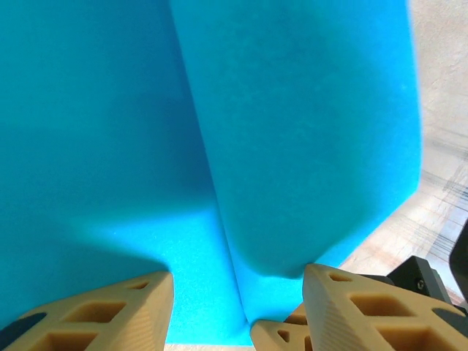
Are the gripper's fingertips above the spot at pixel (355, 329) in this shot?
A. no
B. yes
B.
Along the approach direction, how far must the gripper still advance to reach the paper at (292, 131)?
1.1 centimetres.
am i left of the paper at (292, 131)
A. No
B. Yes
B.
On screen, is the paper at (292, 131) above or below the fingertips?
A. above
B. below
A.
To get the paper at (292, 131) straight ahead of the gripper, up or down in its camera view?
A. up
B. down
A.
